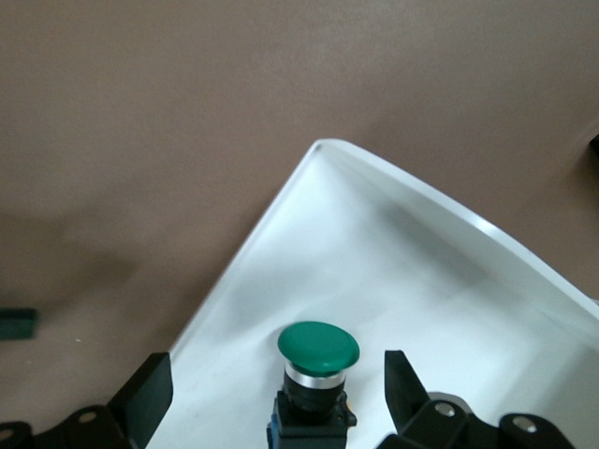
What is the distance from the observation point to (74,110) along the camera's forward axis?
228mm

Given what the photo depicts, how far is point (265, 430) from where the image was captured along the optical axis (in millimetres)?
192

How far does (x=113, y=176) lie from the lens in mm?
237

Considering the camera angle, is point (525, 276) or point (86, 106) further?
point (86, 106)

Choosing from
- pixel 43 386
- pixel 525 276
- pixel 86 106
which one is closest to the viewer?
pixel 525 276

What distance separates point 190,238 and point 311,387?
0.460 feet

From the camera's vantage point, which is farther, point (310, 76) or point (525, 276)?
point (310, 76)

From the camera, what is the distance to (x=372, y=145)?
26.1 centimetres

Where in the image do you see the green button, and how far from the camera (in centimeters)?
(319, 347), 16.0 centimeters

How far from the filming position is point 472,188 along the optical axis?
0.278 metres

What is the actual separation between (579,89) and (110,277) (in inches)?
14.83

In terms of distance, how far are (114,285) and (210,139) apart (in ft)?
0.393

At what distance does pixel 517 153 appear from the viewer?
280 mm

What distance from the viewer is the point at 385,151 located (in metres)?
0.263

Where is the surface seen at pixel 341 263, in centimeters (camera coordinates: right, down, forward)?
(2.0, 1.9, 18.5)

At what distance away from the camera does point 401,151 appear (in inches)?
10.44

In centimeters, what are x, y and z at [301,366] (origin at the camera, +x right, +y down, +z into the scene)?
(0.0, 5.9, 15.1)
